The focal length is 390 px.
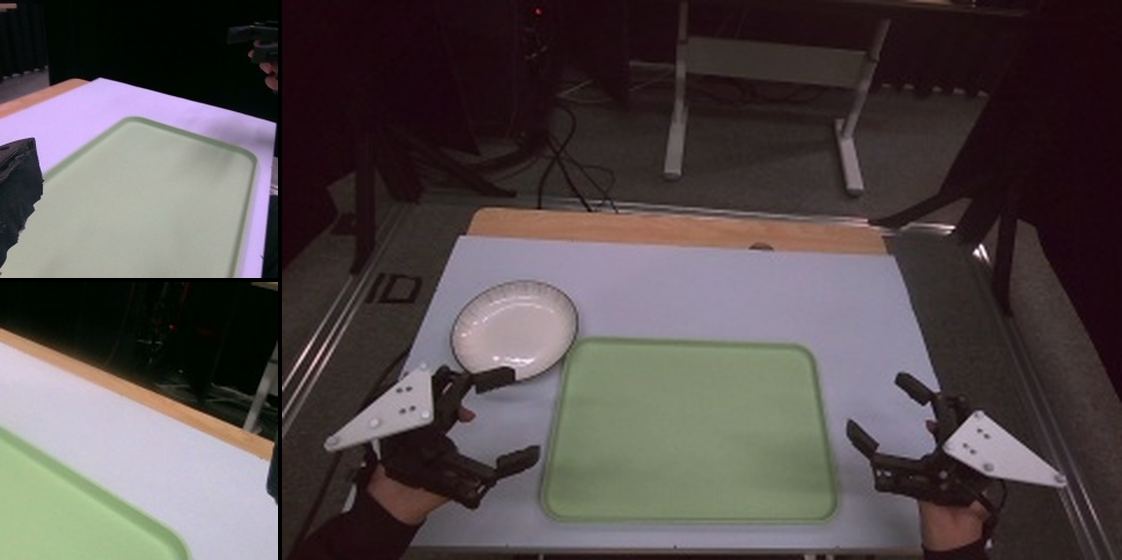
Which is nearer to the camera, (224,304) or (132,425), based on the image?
(132,425)

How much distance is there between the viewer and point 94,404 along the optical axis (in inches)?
20.97

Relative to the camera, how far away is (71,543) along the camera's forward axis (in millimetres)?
308

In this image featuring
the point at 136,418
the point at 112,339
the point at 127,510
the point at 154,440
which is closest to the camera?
the point at 127,510

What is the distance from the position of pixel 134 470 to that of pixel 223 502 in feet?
0.30

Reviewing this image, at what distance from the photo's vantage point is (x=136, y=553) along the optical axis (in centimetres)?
31.5

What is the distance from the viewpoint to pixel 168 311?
210.0 centimetres

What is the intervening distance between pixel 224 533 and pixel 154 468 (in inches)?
3.91

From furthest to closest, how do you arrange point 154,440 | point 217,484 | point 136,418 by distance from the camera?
point 136,418 → point 154,440 → point 217,484

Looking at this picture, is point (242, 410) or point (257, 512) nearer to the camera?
point (257, 512)

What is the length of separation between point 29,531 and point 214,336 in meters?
1.89

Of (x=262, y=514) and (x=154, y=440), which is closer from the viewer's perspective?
(x=262, y=514)

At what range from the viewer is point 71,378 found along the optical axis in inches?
23.38

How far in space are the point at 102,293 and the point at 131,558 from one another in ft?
5.50

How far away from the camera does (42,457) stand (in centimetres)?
38.2

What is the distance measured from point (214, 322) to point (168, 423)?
64.02 inches

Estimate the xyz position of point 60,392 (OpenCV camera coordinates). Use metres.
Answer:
(-0.110, -0.039, 0.540)

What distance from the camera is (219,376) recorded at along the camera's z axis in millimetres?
2143

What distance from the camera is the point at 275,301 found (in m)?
1.91

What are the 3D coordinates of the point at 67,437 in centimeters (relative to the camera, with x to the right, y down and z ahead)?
(-8.2, 2.0, 44.5)

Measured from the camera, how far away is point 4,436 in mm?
401

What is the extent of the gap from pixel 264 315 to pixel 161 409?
1530mm

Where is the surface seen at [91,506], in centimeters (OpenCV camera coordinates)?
(-4.3, 7.6, 34.9)
